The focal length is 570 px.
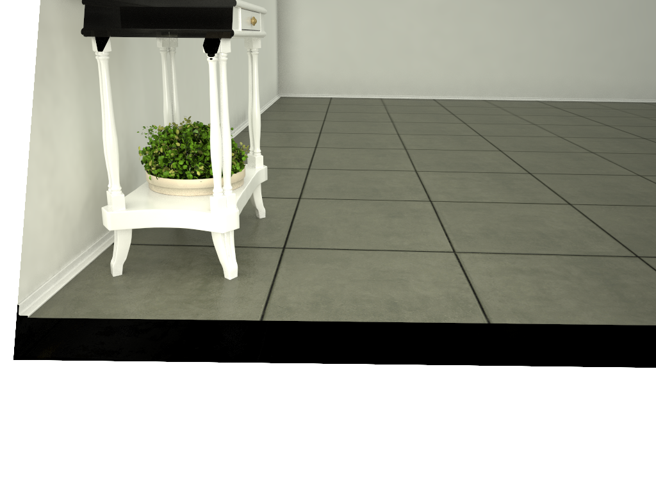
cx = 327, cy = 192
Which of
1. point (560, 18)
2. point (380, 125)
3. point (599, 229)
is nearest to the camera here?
point (599, 229)

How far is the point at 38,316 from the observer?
1461mm

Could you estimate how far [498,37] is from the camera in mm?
6476

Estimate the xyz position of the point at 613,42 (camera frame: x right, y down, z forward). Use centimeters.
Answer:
(325, -171, 644)

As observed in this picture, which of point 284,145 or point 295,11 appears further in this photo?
point 295,11

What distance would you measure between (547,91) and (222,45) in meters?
5.88

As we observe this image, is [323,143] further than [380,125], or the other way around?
[380,125]

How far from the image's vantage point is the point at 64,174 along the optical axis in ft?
5.53

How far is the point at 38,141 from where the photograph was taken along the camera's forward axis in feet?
5.06

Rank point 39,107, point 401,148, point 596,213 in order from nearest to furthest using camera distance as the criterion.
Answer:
point 39,107 < point 596,213 < point 401,148

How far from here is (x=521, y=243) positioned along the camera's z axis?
202cm

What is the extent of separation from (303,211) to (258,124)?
1.40 ft

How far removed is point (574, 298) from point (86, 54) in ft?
5.45

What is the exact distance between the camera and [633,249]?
1.98 m

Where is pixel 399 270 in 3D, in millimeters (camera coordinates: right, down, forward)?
(225, 244, 1780)

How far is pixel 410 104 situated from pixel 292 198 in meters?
3.81

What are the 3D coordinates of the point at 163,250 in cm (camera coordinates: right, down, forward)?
(-56, 20, 192)

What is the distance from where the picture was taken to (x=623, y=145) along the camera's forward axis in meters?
3.92

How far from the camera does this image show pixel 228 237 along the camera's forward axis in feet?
5.55

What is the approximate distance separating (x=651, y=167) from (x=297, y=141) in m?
2.18

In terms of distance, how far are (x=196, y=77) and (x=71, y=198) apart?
60.1 inches

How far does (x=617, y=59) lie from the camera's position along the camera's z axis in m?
6.49

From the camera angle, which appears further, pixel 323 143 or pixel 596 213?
pixel 323 143
